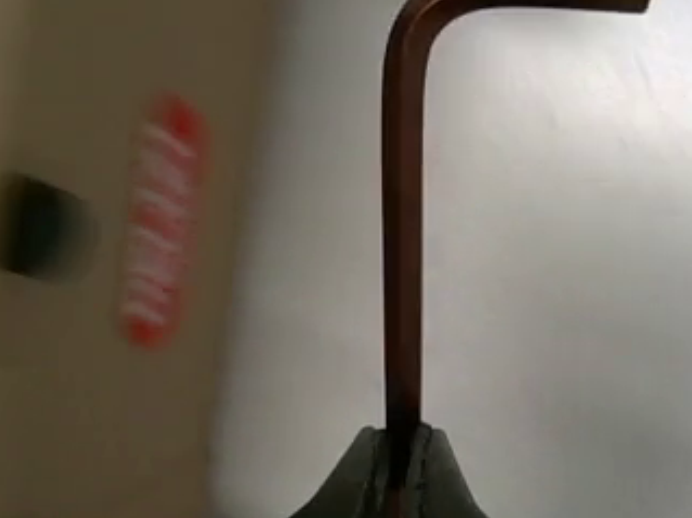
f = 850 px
Operator: depth of point (471, 373)
Round it.
Robot: 31 cm.
Operator: depth of point (183, 243)
Round it.
Robot: 27 cm.
Operator: depth of point (356, 259)
Round it.
Robot: 33 cm.
